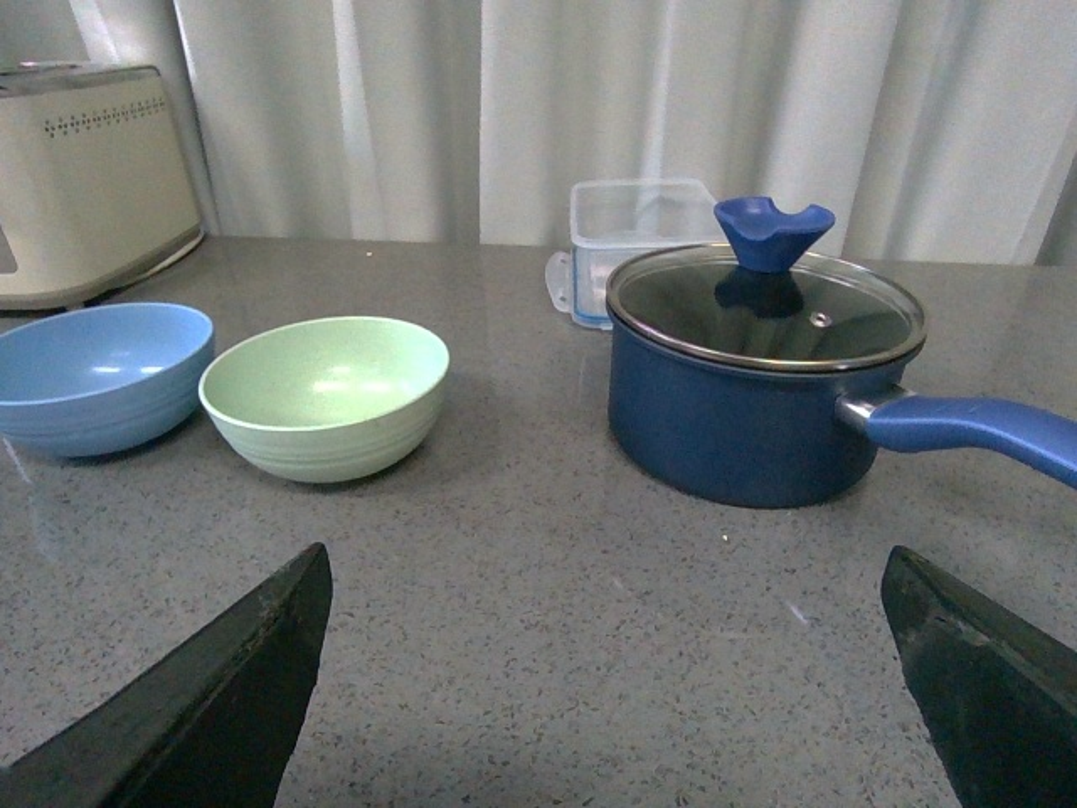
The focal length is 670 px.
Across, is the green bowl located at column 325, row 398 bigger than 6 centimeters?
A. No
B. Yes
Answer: B
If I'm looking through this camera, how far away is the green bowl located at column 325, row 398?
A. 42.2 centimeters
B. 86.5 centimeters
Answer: A
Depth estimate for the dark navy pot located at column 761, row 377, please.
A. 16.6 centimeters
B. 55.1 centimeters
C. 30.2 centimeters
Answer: C
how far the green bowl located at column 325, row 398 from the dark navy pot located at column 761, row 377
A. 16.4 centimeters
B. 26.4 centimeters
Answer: B
